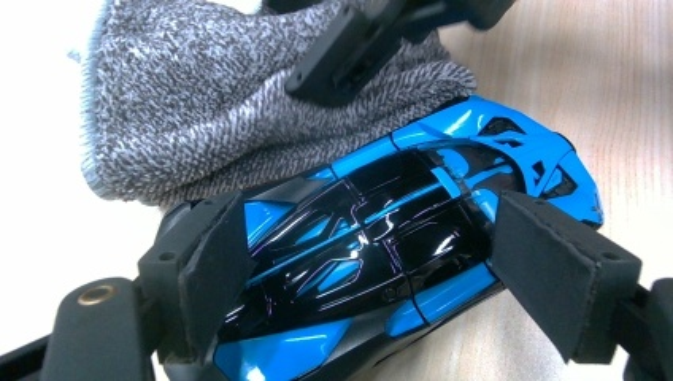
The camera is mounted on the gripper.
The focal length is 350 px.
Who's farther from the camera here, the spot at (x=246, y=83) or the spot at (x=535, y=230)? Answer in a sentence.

That would be the spot at (x=246, y=83).

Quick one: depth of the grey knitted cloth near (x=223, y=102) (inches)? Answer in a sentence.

It's about 5.0 in away.

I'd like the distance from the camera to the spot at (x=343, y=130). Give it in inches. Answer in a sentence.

The camera is 5.1 in from the spot at (x=343, y=130).

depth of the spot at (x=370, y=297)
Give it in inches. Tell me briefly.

Looks like 3.4 in.

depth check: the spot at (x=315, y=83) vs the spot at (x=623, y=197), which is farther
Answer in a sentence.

That would be the spot at (x=623, y=197).

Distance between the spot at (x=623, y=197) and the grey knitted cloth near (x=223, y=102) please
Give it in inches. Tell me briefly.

approx 6.5 in

